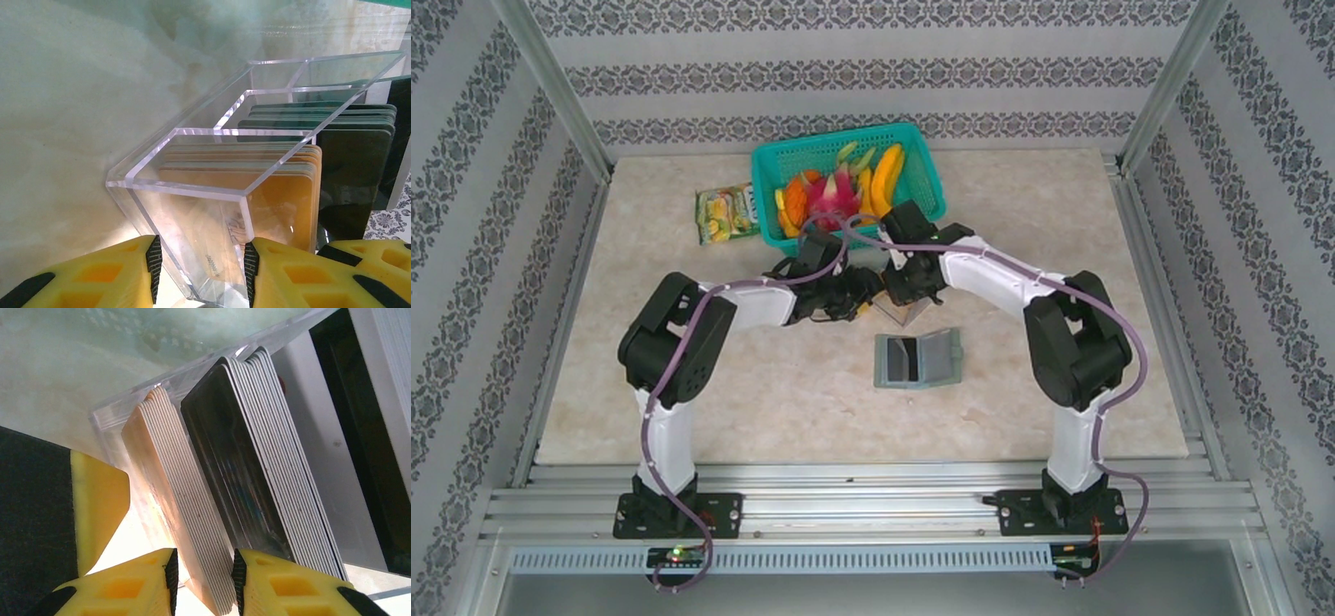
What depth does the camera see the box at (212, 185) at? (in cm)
7.9

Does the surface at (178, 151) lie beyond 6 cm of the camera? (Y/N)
Y

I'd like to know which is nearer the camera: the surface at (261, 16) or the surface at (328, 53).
surface at (261, 16)

